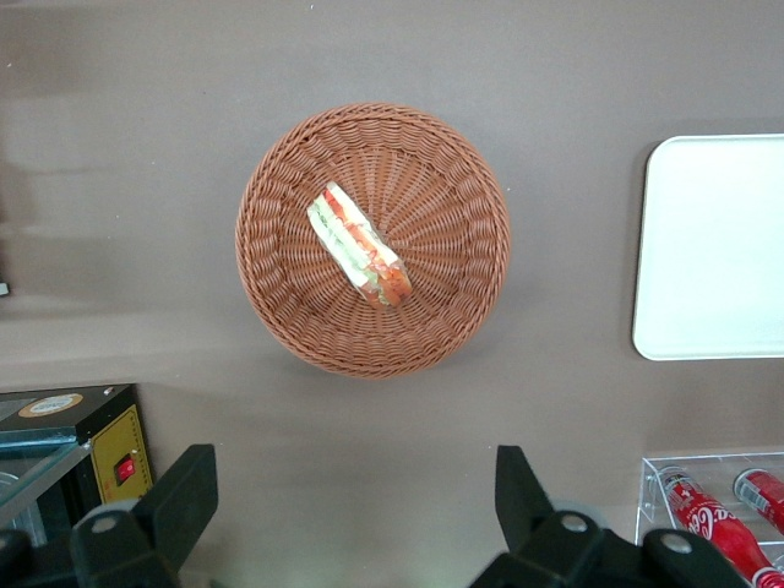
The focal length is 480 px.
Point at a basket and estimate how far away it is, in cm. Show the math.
Position in the image: (423, 184)
Edges: (346, 374), (399, 105)
Apparent size = sqrt((399 - 346)**2 + (374 - 105)**2) = 274 px
Real size ~ 29.2 cm
Depth = focal length * real size / apparent size = 480 * 29.2 / 274 = 51.2 cm
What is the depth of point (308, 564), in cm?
65.6
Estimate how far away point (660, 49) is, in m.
0.517
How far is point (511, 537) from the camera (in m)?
0.126
